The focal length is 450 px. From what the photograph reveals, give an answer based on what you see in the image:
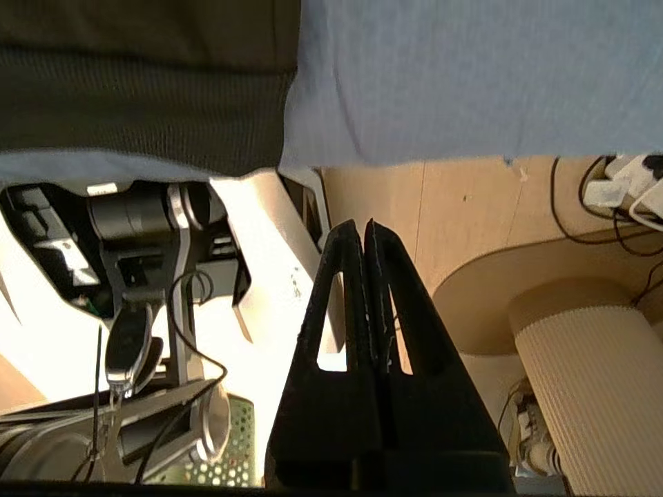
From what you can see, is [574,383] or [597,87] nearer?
[597,87]

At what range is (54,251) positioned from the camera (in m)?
0.725

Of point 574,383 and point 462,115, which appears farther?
point 574,383

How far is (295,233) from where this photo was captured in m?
0.665

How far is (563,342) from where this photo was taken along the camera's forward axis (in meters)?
0.928

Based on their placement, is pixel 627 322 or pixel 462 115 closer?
pixel 462 115

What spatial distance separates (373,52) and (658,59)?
0.375 ft

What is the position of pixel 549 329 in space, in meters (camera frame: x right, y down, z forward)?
(0.463, 0.173, 0.962)

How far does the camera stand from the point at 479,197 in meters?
0.865

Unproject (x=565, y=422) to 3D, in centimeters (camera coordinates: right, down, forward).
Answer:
(44.1, 32.9, 85.0)

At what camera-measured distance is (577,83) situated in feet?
0.620

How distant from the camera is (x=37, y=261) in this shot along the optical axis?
0.705 metres

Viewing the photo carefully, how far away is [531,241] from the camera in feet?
3.180

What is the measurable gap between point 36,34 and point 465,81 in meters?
0.161

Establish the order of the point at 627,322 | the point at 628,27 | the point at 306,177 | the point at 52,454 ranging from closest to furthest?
the point at 628,27 < the point at 52,454 < the point at 306,177 < the point at 627,322

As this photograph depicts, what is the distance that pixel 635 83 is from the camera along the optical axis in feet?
0.623

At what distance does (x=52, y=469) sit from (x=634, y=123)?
0.442 metres

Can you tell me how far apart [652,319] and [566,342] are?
14.12 inches

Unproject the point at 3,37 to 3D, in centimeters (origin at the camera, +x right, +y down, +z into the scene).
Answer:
(-11.4, -7.4, 15.4)

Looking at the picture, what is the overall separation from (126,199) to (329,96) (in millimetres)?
582

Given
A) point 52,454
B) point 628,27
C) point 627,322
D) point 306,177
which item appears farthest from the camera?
point 627,322

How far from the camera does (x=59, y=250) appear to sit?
723 mm

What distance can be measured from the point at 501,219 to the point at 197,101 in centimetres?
83.7
